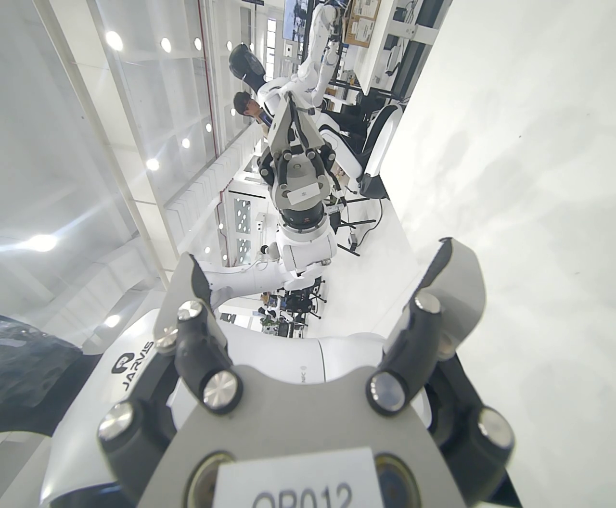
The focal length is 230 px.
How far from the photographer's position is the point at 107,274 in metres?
3.590

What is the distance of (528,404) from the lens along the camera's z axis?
0.552ft

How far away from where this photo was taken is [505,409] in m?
0.184

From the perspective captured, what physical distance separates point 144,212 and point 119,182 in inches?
23.92

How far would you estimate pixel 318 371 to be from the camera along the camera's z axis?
40.9cm

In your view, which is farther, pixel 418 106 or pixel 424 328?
pixel 418 106

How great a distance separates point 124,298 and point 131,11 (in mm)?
4658

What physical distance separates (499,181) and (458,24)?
0.311 meters

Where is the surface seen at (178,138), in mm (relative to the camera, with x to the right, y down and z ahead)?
(-2684, -2100, 4316)

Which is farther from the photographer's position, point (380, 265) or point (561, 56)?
point (380, 265)

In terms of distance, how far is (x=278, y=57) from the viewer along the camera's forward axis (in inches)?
197.28

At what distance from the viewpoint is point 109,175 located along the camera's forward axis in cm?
343.7

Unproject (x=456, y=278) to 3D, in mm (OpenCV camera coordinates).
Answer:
(56, 14, 83)

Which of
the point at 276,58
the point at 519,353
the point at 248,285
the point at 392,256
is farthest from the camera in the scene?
the point at 276,58

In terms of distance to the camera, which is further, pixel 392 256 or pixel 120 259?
pixel 120 259

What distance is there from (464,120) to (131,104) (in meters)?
4.738

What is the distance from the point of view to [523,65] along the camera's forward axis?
225mm

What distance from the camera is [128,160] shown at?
3296 mm

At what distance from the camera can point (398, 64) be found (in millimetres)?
2253

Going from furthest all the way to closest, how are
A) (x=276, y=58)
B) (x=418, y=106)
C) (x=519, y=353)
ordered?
(x=276, y=58) → (x=418, y=106) → (x=519, y=353)

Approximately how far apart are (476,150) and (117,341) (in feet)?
2.109

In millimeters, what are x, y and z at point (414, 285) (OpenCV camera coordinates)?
(717, 303, 1514)

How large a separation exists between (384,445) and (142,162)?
4.383 metres
